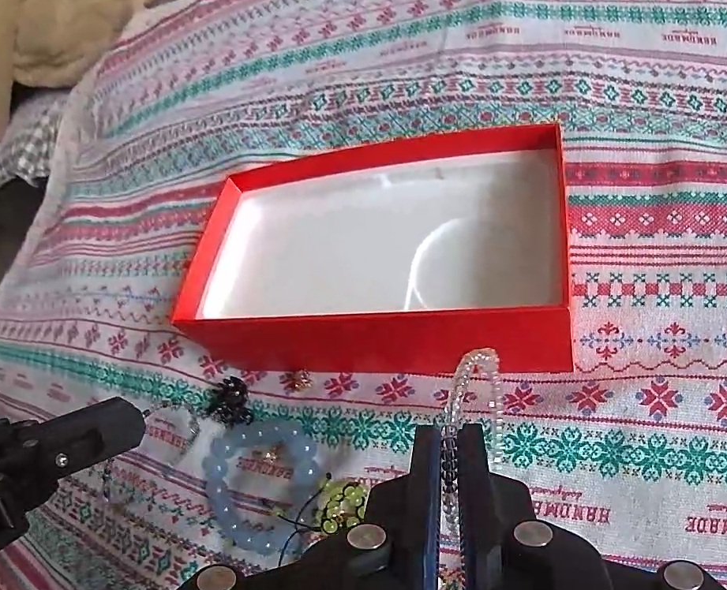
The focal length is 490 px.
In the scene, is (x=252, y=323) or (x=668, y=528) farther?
(x=252, y=323)

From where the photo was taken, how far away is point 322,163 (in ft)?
0.801

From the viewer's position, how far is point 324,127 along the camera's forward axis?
0.324m

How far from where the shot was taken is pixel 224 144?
349 millimetres

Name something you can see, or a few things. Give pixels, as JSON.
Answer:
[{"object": "clear crystal-bead bracelet", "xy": [477, 392]}, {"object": "pale blue round-bead bracelet", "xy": [245, 479]}]

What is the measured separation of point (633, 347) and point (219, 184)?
11.54 inches

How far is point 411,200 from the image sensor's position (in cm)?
22.4

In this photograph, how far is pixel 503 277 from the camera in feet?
0.605

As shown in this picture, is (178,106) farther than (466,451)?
Yes

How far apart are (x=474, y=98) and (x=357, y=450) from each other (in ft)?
0.690

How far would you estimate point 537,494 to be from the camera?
16.5 centimetres

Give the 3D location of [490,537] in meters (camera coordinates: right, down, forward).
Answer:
(0.021, 0.043, 0.076)

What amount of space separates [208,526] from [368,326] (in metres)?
0.140

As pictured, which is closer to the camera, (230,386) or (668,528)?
(668,528)

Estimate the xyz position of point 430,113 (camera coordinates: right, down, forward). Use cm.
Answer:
(3.8, -11.2, 28.2)

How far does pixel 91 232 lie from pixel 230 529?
0.306 meters

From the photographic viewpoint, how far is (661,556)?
0.133 meters

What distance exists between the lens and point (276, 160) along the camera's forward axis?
32.1 centimetres
